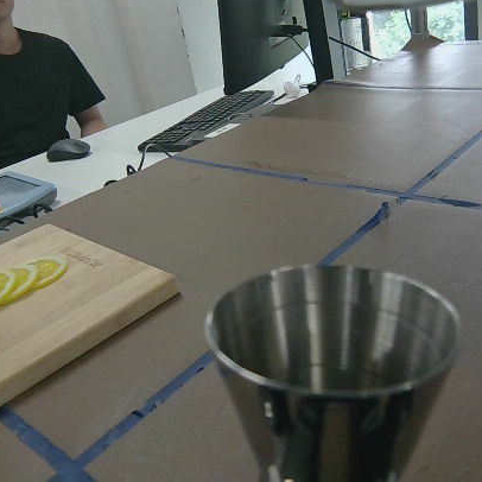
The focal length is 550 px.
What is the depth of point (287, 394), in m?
0.091
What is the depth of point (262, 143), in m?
0.825
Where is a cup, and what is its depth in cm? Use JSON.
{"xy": [336, 356], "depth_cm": 12.7}
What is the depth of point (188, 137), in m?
1.241
